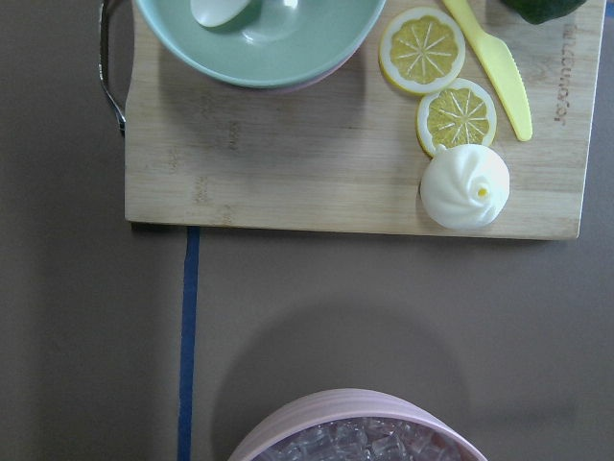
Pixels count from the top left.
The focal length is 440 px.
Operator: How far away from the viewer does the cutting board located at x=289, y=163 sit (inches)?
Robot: 12.2 inches
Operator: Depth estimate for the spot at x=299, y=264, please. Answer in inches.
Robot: 12.8 inches
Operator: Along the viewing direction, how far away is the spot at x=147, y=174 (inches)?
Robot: 11.8 inches
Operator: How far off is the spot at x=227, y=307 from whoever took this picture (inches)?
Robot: 12.8 inches
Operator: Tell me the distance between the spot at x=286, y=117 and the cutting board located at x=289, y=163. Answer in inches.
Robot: 1.2 inches
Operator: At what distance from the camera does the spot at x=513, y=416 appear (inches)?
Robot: 13.9 inches
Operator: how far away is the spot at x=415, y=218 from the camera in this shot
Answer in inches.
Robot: 12.6 inches
